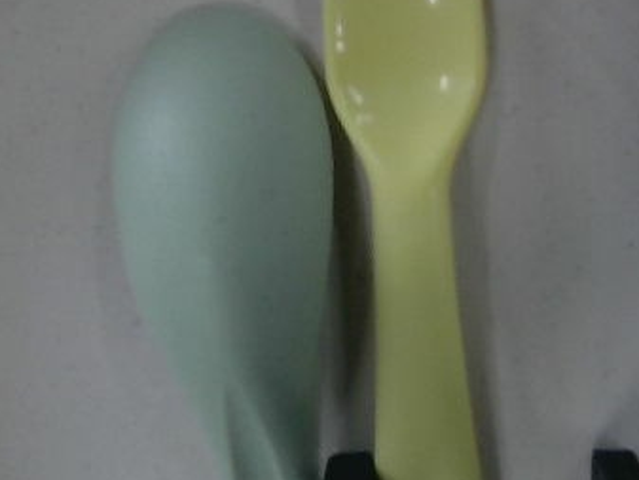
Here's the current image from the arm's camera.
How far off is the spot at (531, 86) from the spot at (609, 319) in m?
0.041m
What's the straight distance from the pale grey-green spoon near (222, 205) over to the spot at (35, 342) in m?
0.049m
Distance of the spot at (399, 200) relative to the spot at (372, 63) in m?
0.023m
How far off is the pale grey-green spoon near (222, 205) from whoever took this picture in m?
0.142m
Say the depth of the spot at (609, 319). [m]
0.145m
